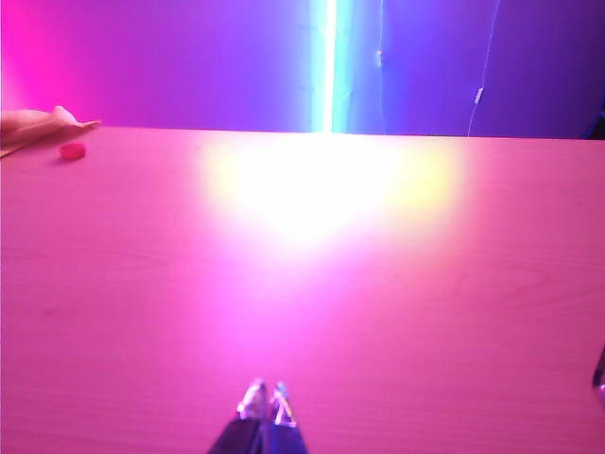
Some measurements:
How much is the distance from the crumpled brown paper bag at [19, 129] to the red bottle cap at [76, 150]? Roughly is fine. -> approx. 12 centimeters
